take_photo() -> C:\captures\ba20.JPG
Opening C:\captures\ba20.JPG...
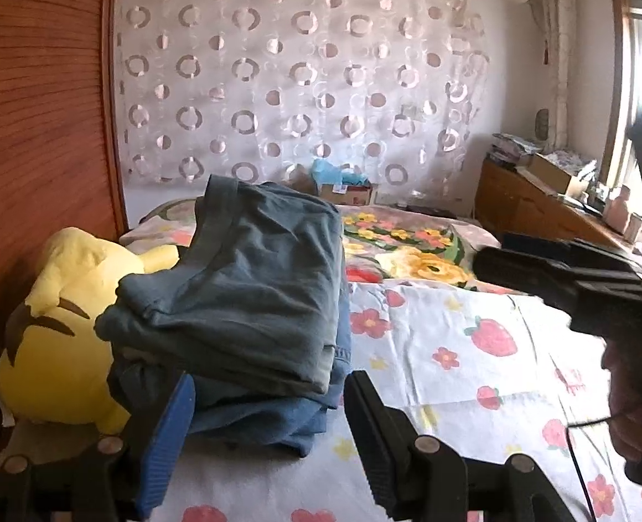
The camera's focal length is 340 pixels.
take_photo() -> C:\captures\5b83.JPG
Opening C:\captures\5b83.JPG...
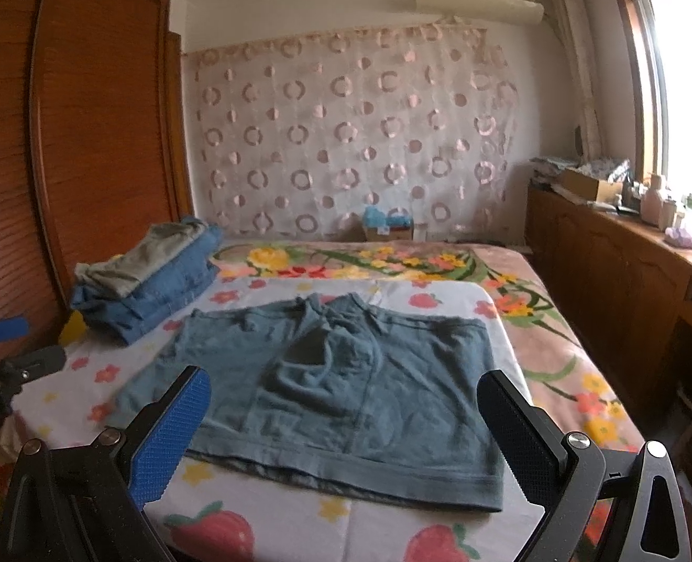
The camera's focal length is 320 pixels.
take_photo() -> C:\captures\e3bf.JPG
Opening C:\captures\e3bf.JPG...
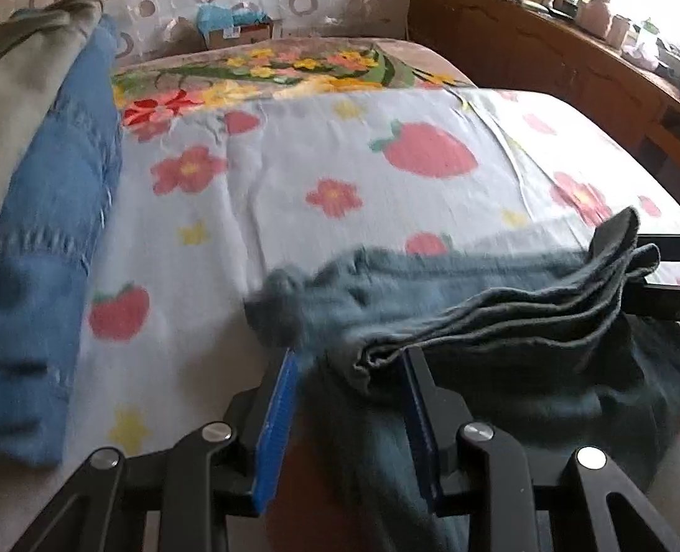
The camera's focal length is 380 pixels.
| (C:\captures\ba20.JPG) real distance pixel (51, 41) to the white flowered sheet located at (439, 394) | 1.03 metres |
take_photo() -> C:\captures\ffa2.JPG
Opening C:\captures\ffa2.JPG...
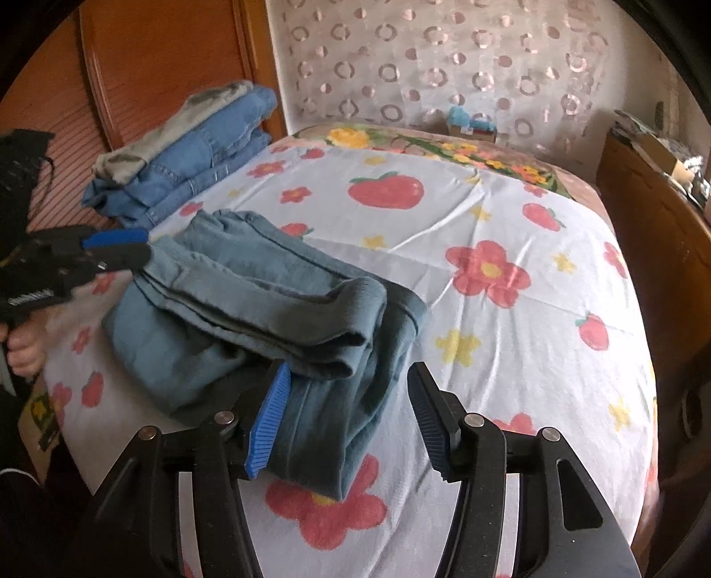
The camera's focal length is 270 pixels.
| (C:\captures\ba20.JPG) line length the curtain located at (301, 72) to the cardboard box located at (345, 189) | 0.73 metres |
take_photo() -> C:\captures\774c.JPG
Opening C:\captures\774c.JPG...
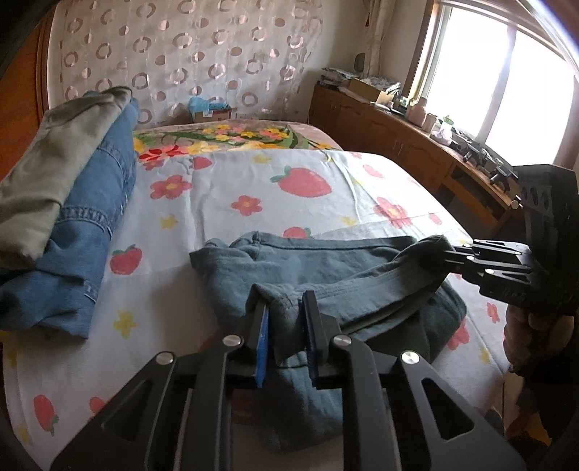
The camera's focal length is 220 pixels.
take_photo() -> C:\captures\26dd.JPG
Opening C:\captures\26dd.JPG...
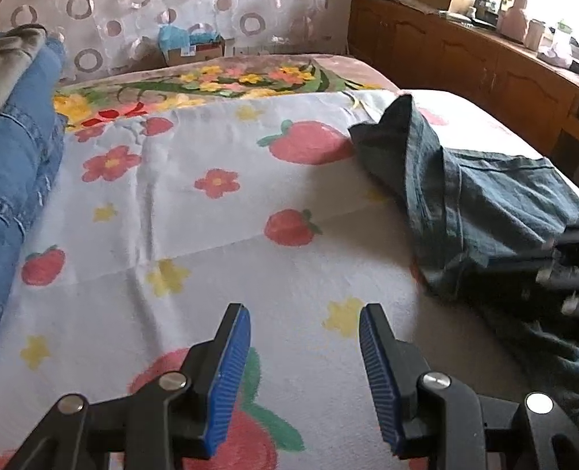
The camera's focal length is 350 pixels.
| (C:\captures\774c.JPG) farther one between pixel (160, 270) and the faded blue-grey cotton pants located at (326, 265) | the faded blue-grey cotton pants located at (326, 265) |
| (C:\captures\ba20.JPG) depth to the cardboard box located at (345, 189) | 1.91 metres |
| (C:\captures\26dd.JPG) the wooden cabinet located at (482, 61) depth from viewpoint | 1.20 metres |
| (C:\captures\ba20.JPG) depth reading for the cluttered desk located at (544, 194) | 1.56 metres |
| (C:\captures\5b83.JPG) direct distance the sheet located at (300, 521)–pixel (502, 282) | 1.15 metres |
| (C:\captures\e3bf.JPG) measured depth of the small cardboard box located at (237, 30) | 1.41 metres |
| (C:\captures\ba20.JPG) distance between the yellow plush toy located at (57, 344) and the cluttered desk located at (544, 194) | 2.07 metres |
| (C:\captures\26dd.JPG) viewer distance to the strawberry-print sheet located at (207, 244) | 0.21 metres |
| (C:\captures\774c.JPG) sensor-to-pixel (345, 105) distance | 1.58 metres |
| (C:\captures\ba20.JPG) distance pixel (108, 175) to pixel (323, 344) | 1.07 metres |
